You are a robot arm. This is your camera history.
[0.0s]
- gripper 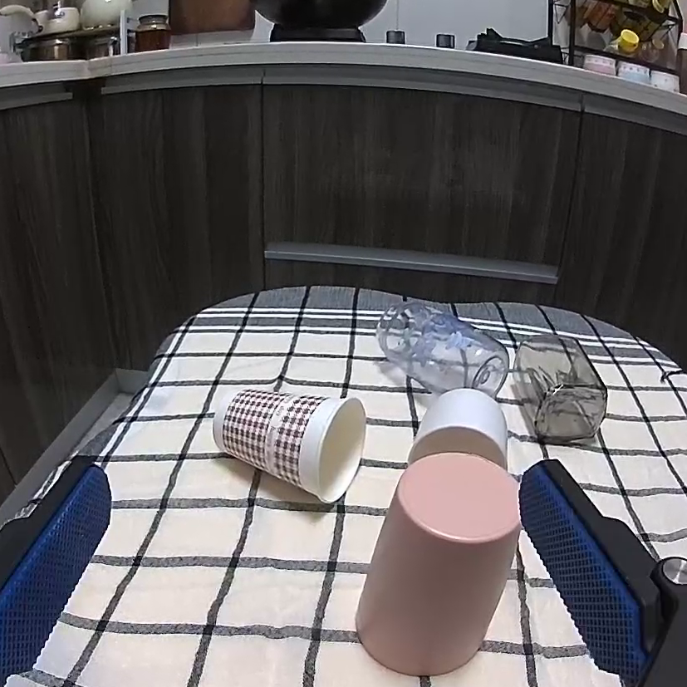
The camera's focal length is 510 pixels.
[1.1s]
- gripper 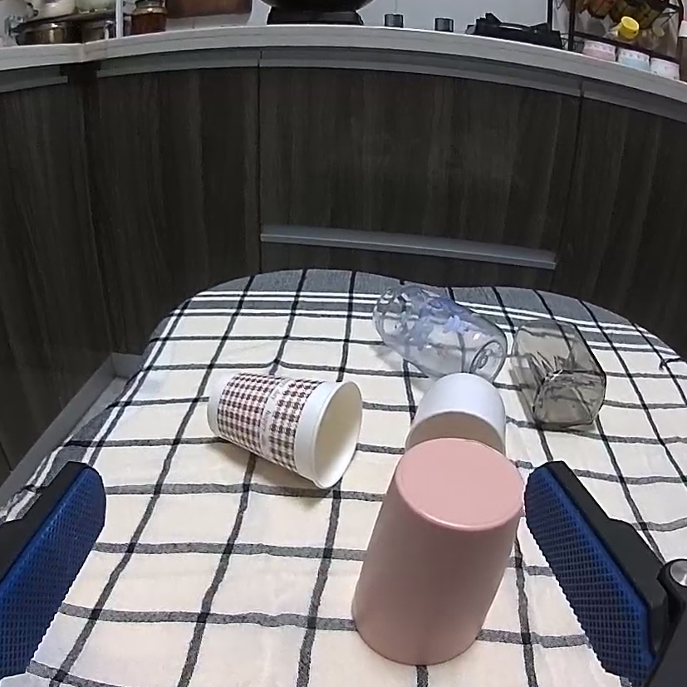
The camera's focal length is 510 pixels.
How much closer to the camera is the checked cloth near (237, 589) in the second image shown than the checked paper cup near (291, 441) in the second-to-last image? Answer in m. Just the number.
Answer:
0.058
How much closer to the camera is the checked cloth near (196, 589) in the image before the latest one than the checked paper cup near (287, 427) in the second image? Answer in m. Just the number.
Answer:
0.049
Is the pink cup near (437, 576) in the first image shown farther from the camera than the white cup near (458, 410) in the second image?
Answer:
no
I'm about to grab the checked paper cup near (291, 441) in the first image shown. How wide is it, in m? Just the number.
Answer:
0.058
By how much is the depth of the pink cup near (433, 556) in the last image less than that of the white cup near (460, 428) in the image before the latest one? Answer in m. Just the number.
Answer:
0.125
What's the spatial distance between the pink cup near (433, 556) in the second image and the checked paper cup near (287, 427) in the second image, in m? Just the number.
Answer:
0.145
